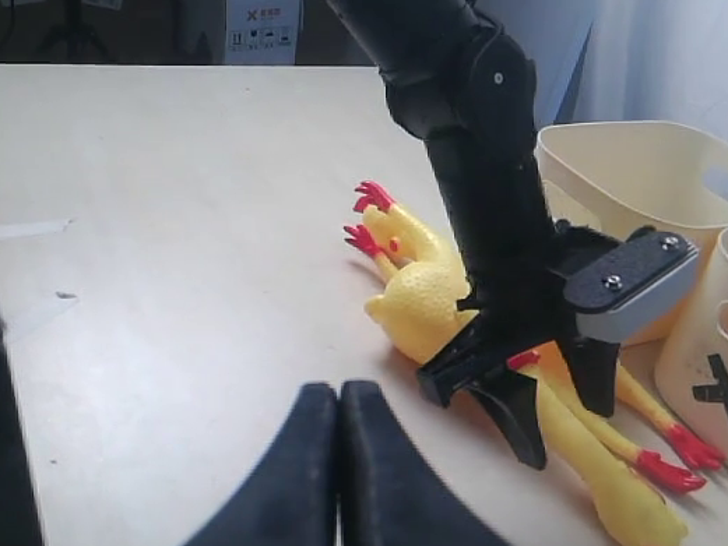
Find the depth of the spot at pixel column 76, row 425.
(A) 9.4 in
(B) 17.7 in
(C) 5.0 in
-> (B)
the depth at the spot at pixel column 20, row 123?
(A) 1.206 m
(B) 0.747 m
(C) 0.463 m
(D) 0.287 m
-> (B)
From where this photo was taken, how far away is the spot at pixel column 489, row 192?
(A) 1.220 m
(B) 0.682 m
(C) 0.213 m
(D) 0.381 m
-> (D)
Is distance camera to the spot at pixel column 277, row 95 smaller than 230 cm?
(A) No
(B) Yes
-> (B)
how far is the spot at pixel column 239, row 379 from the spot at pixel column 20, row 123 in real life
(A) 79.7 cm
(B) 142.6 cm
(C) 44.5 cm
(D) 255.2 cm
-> (C)
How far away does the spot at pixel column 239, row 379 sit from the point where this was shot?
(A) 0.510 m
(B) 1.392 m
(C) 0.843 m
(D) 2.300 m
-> (A)
